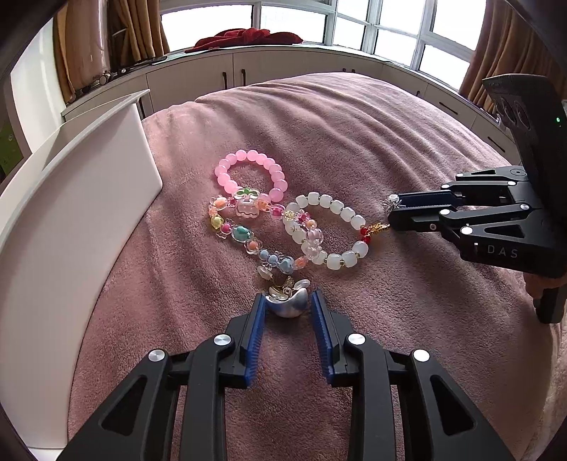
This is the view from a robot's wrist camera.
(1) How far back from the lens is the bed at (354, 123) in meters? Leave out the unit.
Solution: 0.23
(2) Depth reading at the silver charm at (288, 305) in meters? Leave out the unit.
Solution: 0.12
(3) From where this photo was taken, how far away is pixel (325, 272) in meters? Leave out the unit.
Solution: 0.14
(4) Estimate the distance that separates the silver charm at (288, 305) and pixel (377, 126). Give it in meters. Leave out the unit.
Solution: 0.25
